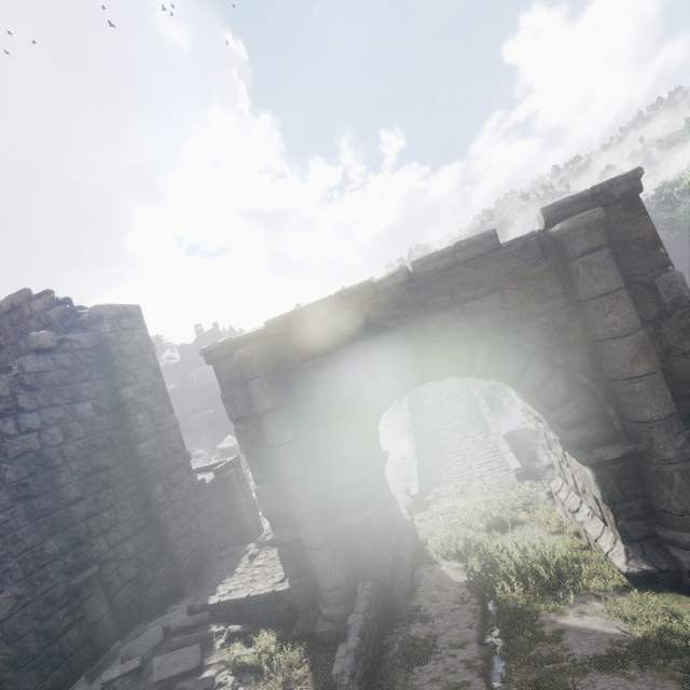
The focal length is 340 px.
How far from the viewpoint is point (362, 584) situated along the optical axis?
5.76m

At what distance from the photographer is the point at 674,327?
5.00 metres

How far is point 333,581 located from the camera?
5.95 m

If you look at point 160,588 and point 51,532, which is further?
point 160,588

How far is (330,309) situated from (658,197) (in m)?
46.1

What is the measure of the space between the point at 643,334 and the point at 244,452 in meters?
6.71

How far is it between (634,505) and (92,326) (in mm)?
11769

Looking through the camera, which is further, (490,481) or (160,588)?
(490,481)

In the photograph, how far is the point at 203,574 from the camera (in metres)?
8.75

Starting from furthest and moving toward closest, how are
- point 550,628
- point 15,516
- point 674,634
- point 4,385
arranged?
point 4,385
point 15,516
point 550,628
point 674,634

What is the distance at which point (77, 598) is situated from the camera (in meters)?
6.69

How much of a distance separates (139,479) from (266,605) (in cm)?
434

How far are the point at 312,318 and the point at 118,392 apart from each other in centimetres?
587

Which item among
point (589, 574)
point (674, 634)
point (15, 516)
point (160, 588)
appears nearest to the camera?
point (674, 634)

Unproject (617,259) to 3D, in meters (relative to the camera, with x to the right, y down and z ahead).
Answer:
(4.05, -1.28, 5.14)

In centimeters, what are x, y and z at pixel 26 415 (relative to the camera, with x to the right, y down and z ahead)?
(-639, 142, 692)

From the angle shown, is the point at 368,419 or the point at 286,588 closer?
the point at 368,419

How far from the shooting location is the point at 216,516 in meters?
10.3

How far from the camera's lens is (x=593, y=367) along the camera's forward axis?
529cm

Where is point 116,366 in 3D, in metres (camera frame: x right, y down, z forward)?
(-5.72, 0.53, 8.66)

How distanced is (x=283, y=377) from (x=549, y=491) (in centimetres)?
799

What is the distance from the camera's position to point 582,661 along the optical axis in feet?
13.1

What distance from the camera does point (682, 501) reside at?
4840 mm
